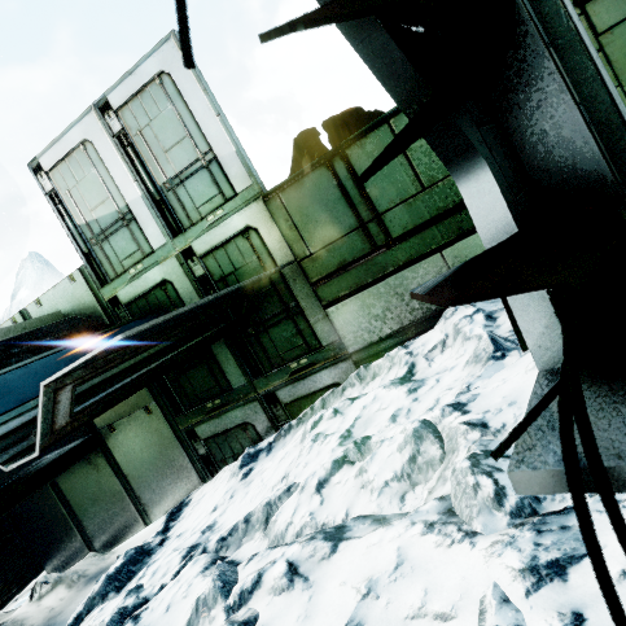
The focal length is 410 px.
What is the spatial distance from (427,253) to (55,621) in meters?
7.26

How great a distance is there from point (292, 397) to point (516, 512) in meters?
5.06

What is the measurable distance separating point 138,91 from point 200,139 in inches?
49.4

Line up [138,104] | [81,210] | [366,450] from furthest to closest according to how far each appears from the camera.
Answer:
[81,210]
[138,104]
[366,450]

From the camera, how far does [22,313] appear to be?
8.17m

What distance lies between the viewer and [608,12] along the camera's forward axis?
394 centimetres

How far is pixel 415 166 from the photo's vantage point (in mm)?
5009

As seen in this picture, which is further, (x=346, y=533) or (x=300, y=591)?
(x=346, y=533)

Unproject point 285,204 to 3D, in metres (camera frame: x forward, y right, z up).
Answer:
(5.70, -0.37, 1.54)

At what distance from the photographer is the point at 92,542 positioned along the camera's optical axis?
30.5 feet

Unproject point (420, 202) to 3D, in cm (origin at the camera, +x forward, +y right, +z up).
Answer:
(511, 138, 142)

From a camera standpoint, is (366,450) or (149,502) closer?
(366,450)

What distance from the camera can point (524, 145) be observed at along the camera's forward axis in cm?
140

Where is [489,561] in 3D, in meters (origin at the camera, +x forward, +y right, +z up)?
(1.67, 0.69, -0.95)

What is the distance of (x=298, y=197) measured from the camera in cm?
562

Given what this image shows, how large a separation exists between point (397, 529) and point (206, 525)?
3771mm

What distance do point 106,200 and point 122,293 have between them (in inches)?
62.0

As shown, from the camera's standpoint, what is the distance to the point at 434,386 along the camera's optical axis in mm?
3803

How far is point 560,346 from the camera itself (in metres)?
1.07

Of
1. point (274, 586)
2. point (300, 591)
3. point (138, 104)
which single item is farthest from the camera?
point (138, 104)

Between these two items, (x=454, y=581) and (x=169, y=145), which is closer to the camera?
(x=454, y=581)

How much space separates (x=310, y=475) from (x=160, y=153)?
5201mm

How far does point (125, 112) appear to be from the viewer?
6.32 m
